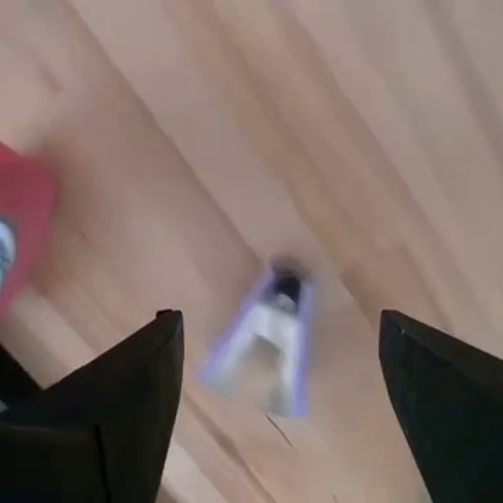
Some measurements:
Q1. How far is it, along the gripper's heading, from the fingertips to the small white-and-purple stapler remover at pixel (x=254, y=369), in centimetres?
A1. 6.9

